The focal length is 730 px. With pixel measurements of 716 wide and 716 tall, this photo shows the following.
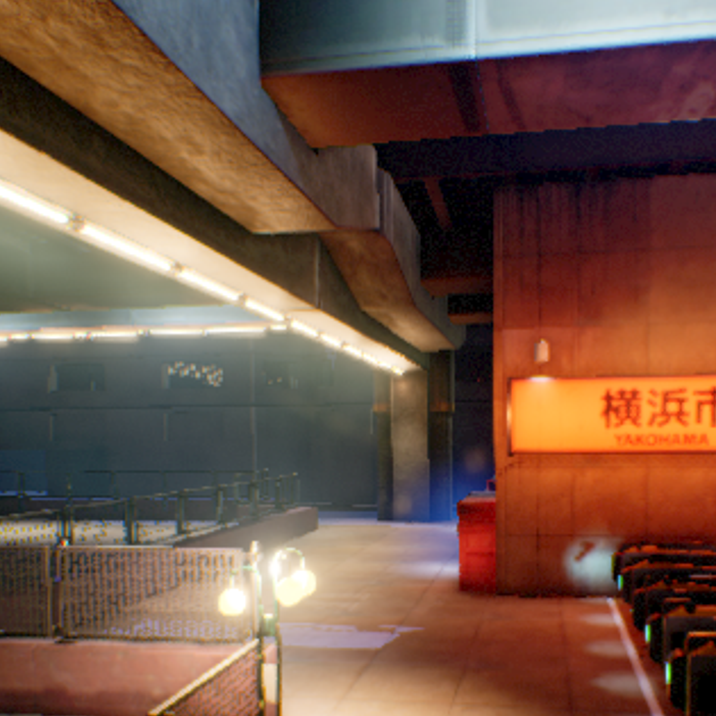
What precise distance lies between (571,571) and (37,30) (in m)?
13.0

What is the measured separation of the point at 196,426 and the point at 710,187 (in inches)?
1368

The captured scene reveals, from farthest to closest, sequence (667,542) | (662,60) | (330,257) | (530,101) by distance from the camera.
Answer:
(330,257) → (667,542) → (530,101) → (662,60)

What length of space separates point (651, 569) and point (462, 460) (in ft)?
92.3

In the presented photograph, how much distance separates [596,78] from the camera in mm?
9017

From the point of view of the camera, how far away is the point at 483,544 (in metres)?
15.6

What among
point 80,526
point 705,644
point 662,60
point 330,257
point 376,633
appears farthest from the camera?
point 80,526

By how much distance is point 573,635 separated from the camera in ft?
38.4

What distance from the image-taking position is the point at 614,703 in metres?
8.46

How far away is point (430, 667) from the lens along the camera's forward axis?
10.3 m

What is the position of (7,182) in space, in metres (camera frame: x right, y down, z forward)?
(-3.58, -1.71, 8.48)

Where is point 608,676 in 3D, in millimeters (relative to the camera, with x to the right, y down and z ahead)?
(3596, 4568, 9520)

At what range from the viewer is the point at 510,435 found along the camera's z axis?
15.4 metres

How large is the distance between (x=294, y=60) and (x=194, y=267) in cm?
402

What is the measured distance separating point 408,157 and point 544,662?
36.8 feet

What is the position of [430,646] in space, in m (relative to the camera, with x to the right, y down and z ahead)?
(1.21, 4.81, 11.37)

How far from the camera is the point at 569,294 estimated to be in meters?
15.6

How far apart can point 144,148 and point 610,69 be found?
5.43 m

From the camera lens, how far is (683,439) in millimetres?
14479

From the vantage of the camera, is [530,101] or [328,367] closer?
[530,101]

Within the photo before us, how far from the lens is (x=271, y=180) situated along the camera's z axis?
10.2m

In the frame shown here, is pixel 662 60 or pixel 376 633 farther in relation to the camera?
pixel 376 633

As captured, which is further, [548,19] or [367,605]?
[367,605]
